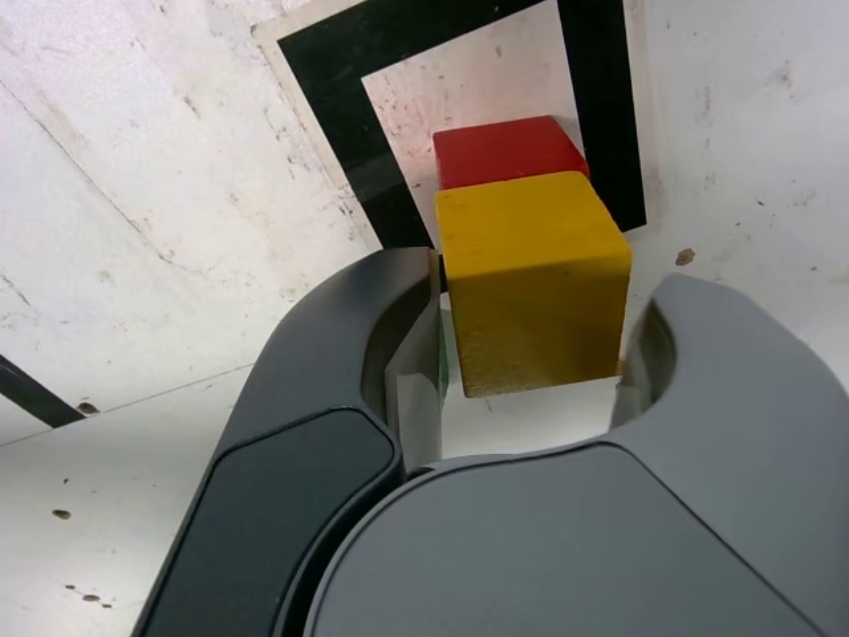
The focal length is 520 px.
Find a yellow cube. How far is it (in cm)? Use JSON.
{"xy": [535, 248], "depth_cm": 10.6}
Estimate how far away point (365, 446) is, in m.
0.070
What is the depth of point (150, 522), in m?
0.312
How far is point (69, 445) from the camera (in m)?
0.260
